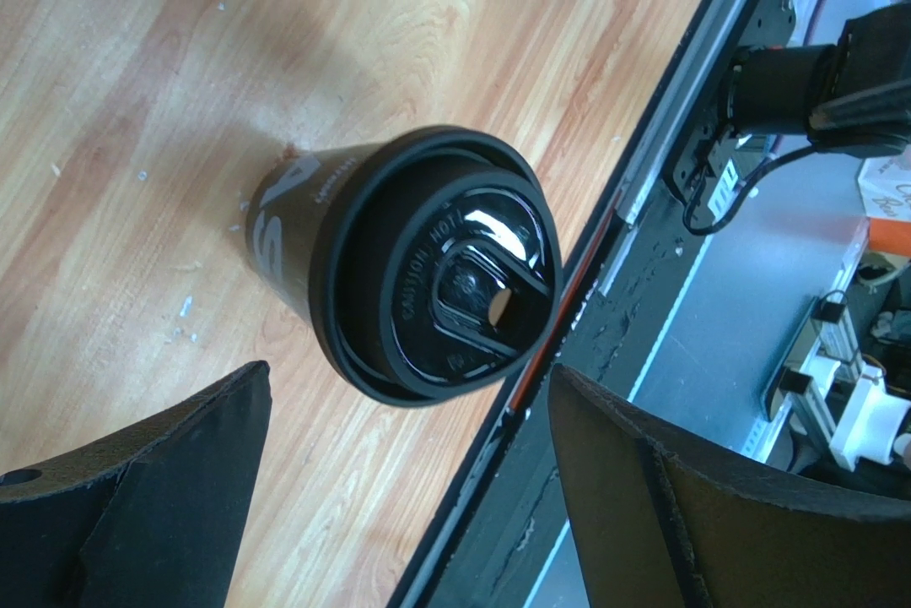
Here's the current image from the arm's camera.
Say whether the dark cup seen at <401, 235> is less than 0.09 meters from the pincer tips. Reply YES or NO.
YES
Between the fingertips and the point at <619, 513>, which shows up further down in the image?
the point at <619, 513>
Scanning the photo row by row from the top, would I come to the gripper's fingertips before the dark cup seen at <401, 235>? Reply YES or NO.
NO
